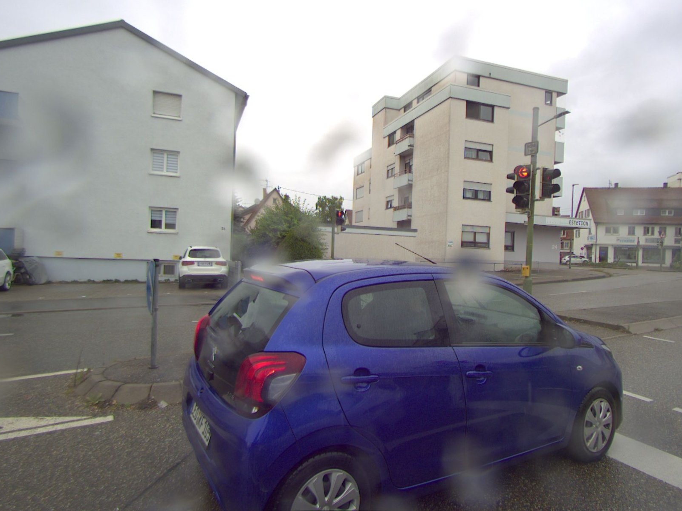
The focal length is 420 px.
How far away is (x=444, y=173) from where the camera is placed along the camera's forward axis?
29.5 metres

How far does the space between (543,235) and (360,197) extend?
69.7 ft

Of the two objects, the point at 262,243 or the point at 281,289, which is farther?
the point at 262,243

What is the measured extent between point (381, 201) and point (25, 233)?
27630mm

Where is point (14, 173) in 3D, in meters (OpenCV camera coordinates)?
(-13.45, -3.26, 17.29)

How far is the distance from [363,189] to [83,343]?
35.1 metres

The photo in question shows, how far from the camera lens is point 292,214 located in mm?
18147

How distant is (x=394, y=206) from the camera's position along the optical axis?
35719 mm

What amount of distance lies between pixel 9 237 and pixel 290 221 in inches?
442

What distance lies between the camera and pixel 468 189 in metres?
30.3

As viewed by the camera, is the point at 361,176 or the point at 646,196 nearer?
the point at 361,176

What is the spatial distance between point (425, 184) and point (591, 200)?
53.0 m

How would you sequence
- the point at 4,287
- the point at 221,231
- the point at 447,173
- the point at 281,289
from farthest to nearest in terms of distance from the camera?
the point at 447,173 > the point at 221,231 > the point at 4,287 > the point at 281,289

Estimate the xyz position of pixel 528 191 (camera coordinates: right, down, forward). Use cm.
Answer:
(361, -118, 809)

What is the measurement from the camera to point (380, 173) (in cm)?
3982

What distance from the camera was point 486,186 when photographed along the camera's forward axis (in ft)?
100

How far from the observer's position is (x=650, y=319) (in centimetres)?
889

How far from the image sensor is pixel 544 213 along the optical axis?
108 ft

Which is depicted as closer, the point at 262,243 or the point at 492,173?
the point at 262,243

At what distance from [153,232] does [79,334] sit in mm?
5321

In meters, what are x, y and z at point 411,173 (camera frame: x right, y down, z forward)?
(5.72, -6.36, 33.95)

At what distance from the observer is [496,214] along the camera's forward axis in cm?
3086

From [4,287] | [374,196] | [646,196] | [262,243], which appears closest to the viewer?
[4,287]
